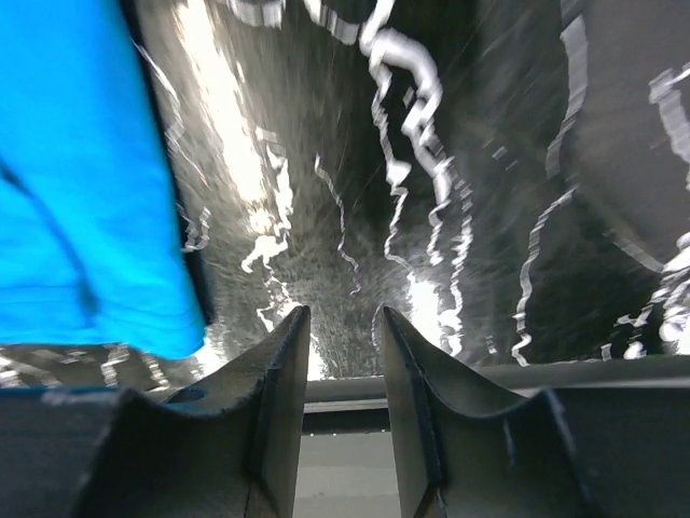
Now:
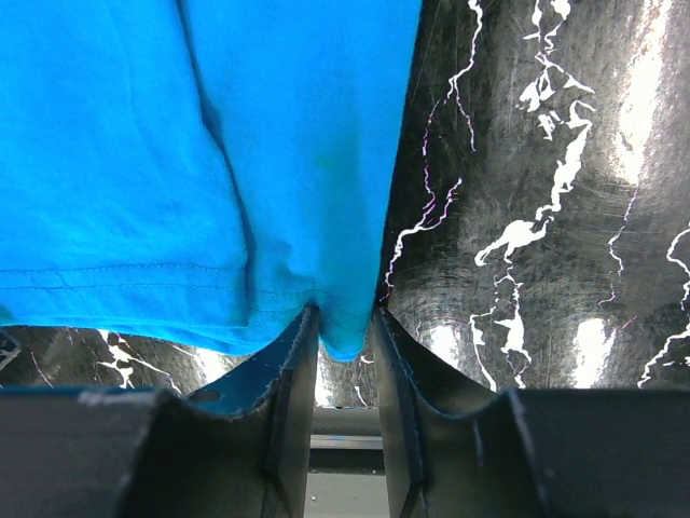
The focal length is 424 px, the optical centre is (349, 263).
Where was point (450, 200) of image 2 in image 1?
[204, 224]
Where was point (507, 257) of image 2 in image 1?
[266, 264]
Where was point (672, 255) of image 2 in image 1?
[389, 253]
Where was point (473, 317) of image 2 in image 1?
[260, 311]
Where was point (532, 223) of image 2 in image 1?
[274, 238]
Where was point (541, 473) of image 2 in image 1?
on the gripper
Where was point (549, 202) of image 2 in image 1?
[280, 221]
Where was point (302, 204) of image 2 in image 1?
[85, 239]
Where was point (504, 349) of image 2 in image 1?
hidden
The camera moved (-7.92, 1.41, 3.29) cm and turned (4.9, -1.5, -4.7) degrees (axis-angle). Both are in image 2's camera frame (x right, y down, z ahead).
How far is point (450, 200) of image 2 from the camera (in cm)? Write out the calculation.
Same point in image 1: (204, 224)
Lens distortion: small
Without the rotation = (204, 224) rotated by (-4.9, 1.5, 4.7) degrees = (219, 249)
Disparity in x = 219 - 450 = -231 px
Pixels from centre = 219 - 349 = -130 px
Depth = (focal length * move right - pixels from centre * move ahead) / disparity = (424 * (-7.92) - (-130) * 3.29) / (-231) = (-3358.08 - (-427.7)) / (-231) = -2930.38 / (-231) = 12.7 cm
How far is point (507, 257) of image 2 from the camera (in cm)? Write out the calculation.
Same point in image 1: (266, 264)
Lens distortion: small
Without the rotation = (266, 264) rotated by (-4.9, 1.5, 4.7) degrees = (276, 294)
Disparity in x = 276 - 507 = -231 px
Pixels from centre = 276 - 349 = -73 px
Depth = (focal length * move right - pixels from centre * move ahead) / disparity = (424 * (-7.92) - (-73) * 3.29) / (-231) = (-3358.08 - (-240.17)) / (-231) = -3117.91 / (-231) = 13.5 cm
